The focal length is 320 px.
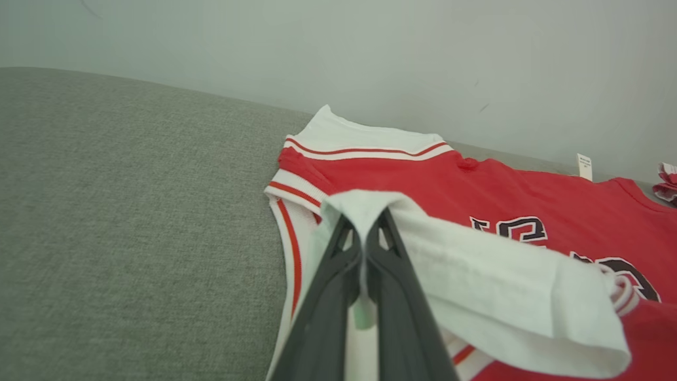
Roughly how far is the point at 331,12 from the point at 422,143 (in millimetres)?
230

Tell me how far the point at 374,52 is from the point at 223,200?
332 millimetres

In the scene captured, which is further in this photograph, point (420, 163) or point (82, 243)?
point (420, 163)

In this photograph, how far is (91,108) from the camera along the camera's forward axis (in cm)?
23.8

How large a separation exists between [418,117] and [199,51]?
1.061ft

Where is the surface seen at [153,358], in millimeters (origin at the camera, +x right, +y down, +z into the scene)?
(-69, 63, 123)

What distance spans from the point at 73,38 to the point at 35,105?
0.235 meters

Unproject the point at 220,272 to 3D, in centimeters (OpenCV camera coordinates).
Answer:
(-5.6, 3.9, 15.5)

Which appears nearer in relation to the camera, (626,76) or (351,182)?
(351,182)

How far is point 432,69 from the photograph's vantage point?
45.2 centimetres

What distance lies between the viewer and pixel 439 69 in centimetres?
45.2

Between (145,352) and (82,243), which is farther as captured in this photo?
(82,243)

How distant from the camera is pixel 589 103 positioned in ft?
1.645

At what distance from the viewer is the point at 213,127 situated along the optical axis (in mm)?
252

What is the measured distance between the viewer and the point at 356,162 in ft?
0.785

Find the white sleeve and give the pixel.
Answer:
(464, 279)

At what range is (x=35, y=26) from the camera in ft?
1.238

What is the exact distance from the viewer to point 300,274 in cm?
16.0
